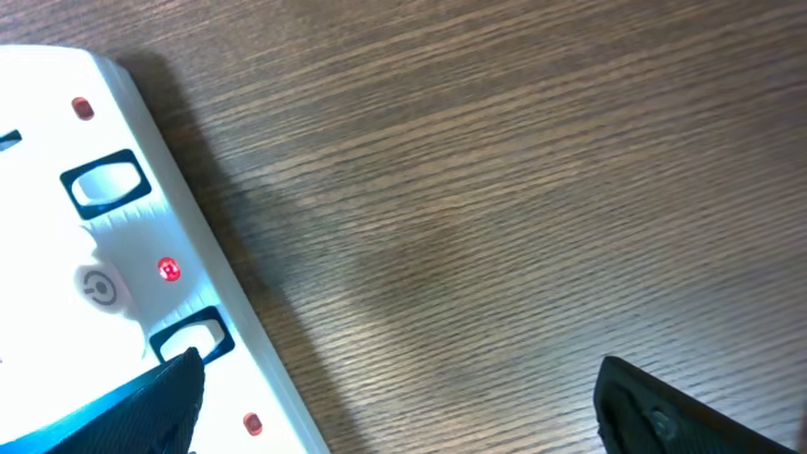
### For the small red light at x=254, y=424, what's the left/right correction for the gripper? I need it in centimetres. Return JSON. Use signs: + is right.
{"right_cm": -4.5}

### find the forward offset of the small red light at x=254, y=424 from the fingertips along the approach axis
I need it in centimetres. Return JSON.
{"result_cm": 1.7}

### Going by the picture from the wrist, should the gripper shift up or shift down to point at the small red light at x=254, y=424? Return JSON.
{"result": "down"}

